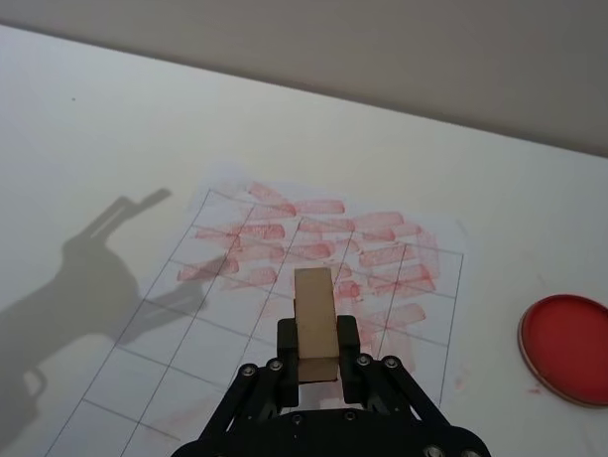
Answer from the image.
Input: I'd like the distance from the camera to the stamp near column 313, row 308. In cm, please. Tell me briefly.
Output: From the lens, the stamp near column 313, row 308 is about 16.7cm away.
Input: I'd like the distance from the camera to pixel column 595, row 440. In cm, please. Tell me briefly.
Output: From the lens, pixel column 595, row 440 is about 21.0cm away.
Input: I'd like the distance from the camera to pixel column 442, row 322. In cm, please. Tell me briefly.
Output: From the lens, pixel column 442, row 322 is about 24.8cm away.
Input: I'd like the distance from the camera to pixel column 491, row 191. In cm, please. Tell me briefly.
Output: From the lens, pixel column 491, row 191 is about 30.3cm away.
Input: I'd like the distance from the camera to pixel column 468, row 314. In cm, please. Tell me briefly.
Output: From the lens, pixel column 468, row 314 is about 25.0cm away.
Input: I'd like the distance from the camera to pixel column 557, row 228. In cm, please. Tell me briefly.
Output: From the lens, pixel column 557, row 228 is about 28.3cm away.
